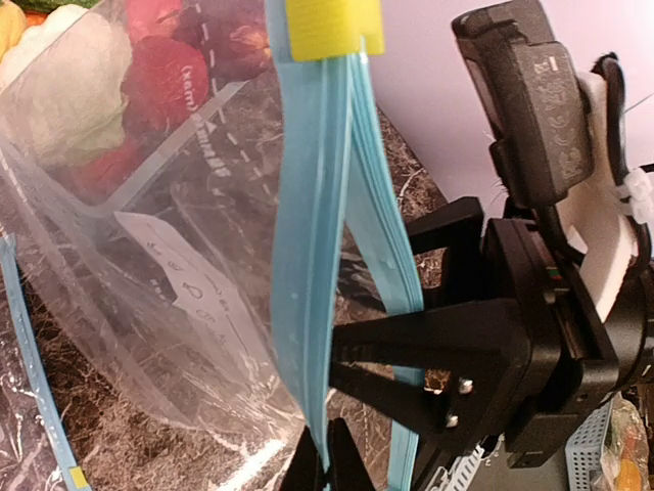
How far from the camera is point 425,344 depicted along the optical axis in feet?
0.302

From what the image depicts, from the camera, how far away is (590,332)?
77mm

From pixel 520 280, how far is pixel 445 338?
33 millimetres

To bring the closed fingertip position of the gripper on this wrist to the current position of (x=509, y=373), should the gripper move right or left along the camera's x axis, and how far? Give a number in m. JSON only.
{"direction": "right", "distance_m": 0.047}

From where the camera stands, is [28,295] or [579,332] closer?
[579,332]

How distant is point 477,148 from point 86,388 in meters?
0.623

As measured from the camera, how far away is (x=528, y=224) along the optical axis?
122 mm

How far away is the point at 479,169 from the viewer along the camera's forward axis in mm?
564

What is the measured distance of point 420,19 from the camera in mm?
498

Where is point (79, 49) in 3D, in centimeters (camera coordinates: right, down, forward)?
(-13.2, -10.9, 14.1)

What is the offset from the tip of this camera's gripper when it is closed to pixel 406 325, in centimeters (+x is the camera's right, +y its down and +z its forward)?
(2.4, -3.0, 0.8)

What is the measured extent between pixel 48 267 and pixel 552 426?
1.003 feet

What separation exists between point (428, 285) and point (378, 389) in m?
0.347

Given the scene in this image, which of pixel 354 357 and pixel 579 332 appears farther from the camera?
pixel 354 357

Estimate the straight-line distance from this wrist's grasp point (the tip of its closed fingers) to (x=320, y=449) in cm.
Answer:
1.9

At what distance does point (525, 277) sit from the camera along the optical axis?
0.098 meters

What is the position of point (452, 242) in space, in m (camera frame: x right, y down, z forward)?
(0.056, -0.002, 0.139)

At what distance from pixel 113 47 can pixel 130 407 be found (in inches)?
9.42

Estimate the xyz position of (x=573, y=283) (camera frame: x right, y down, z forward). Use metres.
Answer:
(0.085, 0.012, 0.095)

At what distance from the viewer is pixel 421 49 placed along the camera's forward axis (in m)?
0.521

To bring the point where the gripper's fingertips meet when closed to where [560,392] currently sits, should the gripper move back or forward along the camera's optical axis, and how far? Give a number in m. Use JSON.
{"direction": "back", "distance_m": 0.017}

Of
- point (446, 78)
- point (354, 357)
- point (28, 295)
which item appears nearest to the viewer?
point (354, 357)

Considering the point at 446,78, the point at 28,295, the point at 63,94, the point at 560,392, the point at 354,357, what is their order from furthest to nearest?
the point at 446,78 > the point at 28,295 > the point at 63,94 > the point at 354,357 > the point at 560,392

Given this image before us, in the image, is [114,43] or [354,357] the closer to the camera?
[354,357]

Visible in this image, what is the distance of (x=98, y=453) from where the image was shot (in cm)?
18.2

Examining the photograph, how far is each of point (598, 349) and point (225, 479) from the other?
0.261m

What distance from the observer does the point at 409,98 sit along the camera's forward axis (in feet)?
1.876
